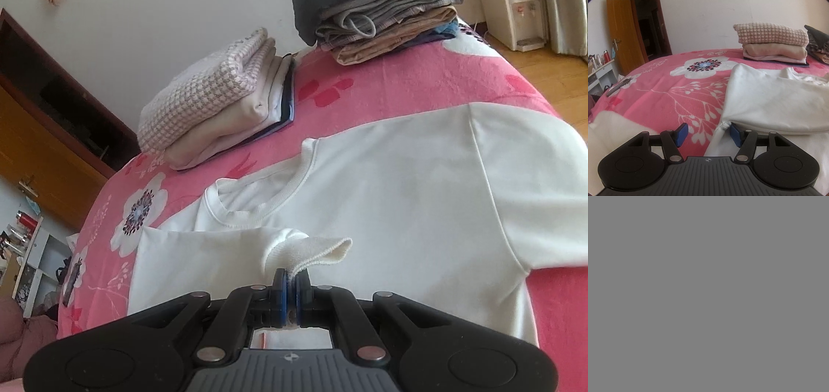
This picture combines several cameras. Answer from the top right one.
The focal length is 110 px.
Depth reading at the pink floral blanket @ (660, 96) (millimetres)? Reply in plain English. Estimated at 252mm.
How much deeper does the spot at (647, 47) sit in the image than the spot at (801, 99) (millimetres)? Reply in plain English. It's 1914mm deeper.
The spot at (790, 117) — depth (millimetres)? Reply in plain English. About 130mm from the camera.
